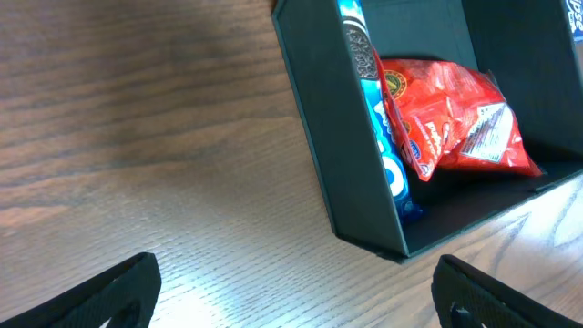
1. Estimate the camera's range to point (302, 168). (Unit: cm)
approx. 23.1 cm
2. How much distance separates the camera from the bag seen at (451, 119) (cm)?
approx. 22.1 cm
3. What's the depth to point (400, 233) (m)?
approx. 0.158 m
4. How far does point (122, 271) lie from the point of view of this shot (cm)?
approx. 7.7 cm
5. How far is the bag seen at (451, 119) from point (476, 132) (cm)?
approx. 2.5 cm
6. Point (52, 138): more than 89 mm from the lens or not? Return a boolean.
true
